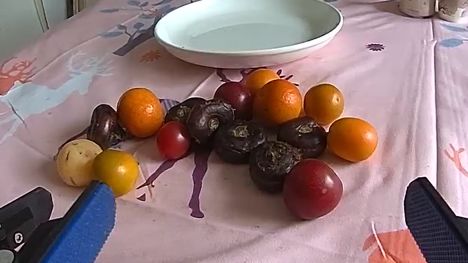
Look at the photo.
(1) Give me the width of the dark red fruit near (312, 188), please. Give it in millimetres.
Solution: 40
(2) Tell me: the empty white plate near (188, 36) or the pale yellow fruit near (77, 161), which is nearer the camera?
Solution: pale yellow fruit
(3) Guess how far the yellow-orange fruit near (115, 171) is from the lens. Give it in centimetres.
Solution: 24.9
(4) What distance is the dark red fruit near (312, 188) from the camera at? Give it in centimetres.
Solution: 22.0
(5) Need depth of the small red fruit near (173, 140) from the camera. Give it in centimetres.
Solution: 29.1
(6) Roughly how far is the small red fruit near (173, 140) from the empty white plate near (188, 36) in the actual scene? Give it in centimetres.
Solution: 25.8
